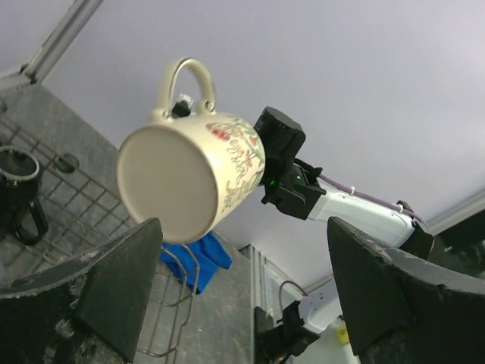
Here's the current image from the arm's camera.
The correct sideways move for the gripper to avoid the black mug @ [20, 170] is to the right.
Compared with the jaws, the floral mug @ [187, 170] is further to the left in the image.
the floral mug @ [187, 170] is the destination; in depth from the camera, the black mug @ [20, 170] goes closer
